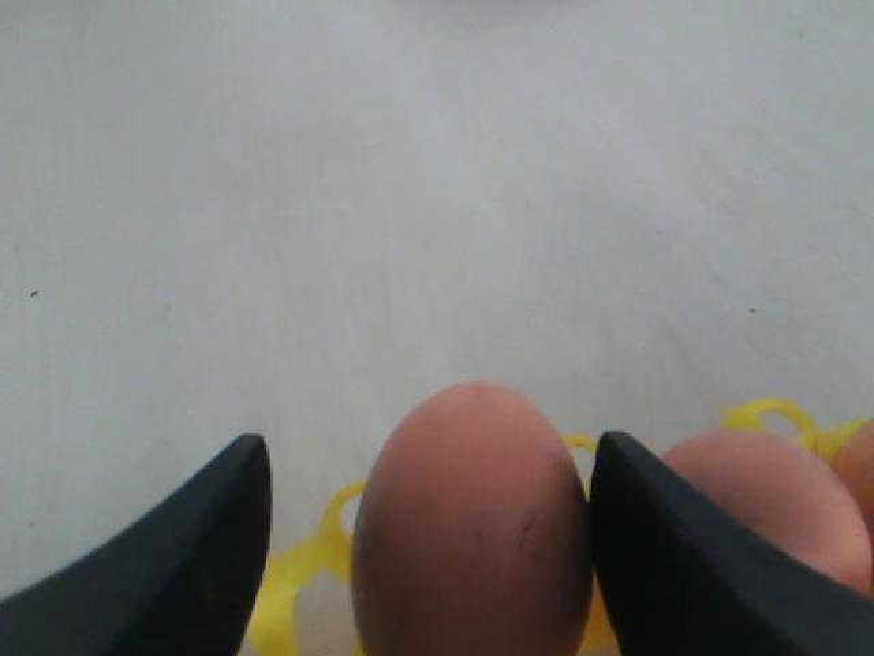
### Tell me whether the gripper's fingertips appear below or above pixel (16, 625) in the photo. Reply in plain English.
The gripper's fingertips appear above pixel (16, 625) in the photo.

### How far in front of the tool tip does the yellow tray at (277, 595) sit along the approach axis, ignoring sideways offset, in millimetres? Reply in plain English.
The forward offset of the yellow tray at (277, 595) from the gripper's fingertips along the approach axis is 10 millimetres.

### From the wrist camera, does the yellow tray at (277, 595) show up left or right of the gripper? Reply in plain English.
The yellow tray at (277, 595) is positioned to the gripper's left.

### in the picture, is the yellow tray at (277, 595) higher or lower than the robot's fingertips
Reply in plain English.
The yellow tray at (277, 595) is lower in the picture.

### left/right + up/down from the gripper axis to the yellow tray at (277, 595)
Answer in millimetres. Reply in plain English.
In the gripper's frame, pointing the fingers straight at the yellow tray at (277, 595) calls for a shift of 32 millimetres left and 35 millimetres down.

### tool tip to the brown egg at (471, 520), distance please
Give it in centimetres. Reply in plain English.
From the fingertips, the distance to the brown egg at (471, 520) comes to 2.2 centimetres.

